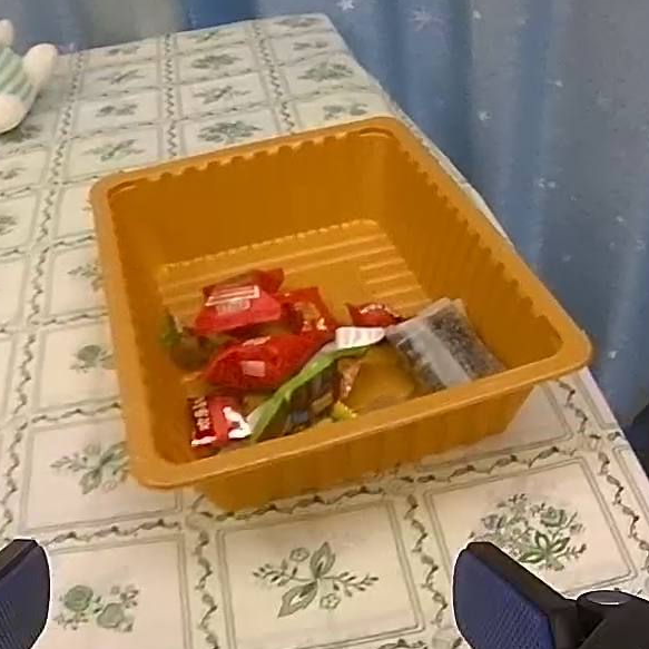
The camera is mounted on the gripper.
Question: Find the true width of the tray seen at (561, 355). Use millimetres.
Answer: 217

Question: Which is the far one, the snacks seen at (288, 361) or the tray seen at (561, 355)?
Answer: snacks

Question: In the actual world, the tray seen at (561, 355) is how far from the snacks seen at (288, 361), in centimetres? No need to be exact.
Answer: 15

